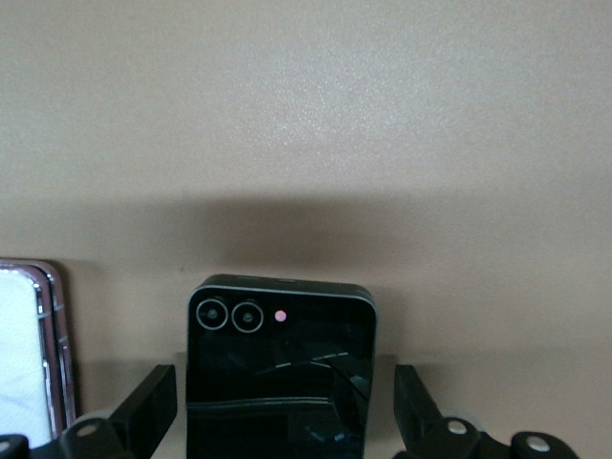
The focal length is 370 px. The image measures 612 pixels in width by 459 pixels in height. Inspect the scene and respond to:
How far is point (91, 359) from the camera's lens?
159mm

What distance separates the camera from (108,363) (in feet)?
0.52

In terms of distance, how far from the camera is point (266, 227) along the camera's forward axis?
147 mm

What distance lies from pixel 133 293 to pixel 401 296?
4.34 inches

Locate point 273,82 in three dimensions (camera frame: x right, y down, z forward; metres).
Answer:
(-0.013, -0.056, 0.137)

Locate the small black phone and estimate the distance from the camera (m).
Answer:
[279,367], 0.138 m

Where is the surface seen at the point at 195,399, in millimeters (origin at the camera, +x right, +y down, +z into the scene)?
(-43, 63, 140)

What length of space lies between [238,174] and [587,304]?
14.9cm

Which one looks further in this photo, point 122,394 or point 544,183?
point 122,394

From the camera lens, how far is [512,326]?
15.0 centimetres

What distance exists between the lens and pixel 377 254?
0.15m

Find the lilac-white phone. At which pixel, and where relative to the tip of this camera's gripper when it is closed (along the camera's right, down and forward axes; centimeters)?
(28, 355), offset (-9.6, -1.6, -2.5)

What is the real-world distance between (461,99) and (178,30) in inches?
4.21

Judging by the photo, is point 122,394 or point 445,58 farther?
point 122,394

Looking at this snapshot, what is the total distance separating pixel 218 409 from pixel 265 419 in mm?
18

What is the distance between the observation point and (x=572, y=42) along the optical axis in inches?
5.17

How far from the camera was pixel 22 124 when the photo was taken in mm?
142

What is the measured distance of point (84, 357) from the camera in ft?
0.52

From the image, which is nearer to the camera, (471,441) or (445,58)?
(471,441)
